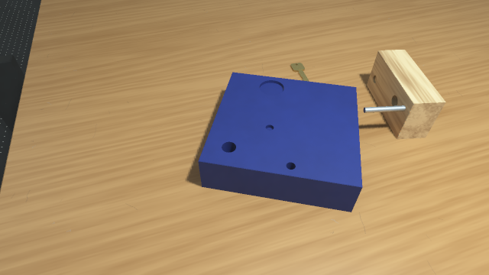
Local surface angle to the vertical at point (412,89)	90 degrees
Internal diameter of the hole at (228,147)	0.6 inches
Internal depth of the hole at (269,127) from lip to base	0.2 inches
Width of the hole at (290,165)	0.4 inches
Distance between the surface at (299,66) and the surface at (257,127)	7.9 inches
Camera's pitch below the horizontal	46 degrees
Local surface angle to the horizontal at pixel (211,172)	90 degrees
